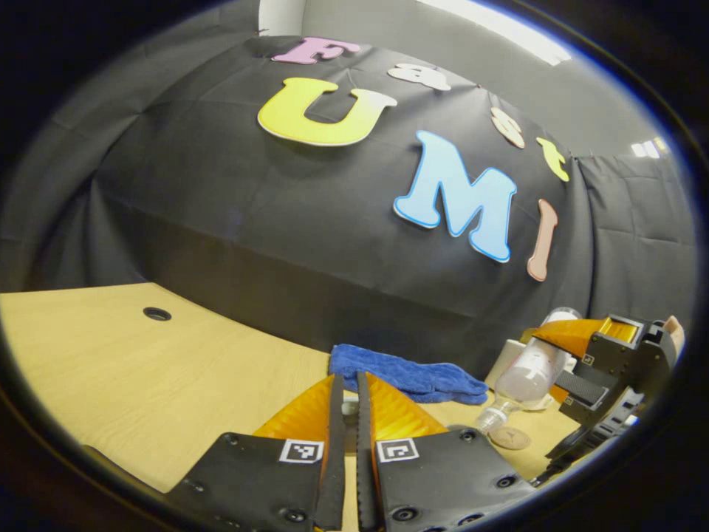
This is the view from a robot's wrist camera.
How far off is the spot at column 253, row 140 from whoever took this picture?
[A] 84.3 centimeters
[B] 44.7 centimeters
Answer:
B
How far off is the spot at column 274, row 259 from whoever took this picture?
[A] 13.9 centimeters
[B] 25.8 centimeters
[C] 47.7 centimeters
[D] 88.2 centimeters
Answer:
C
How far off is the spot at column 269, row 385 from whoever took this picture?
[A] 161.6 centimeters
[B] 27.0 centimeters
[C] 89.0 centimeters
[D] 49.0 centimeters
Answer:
B
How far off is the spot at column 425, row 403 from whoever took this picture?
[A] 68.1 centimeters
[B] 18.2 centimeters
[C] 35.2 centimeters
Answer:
C
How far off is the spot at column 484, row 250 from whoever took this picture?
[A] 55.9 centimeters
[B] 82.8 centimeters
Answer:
A
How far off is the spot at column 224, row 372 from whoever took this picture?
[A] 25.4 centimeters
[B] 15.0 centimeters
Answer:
A
